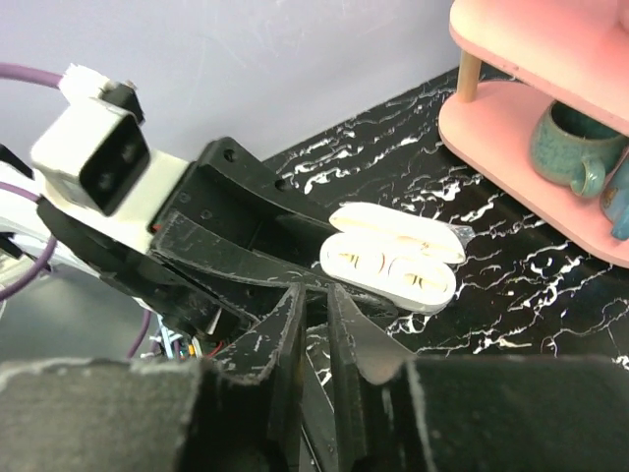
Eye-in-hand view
Prompt: Which is closer to where the photo was taken from, the surface at (246, 268) or the surface at (411, 140)?
Response: The surface at (246, 268), I think.

Prompt: Between the surface at (175, 206) and the surface at (373, 49), which is nearer the lens?
Response: The surface at (175, 206) is the nearer one.

Prompt: Please report how much more distance separates the camera from the surface at (185, 297) than from the surface at (355, 256).
Response: The surface at (185, 297) sits 210 millimetres further back.

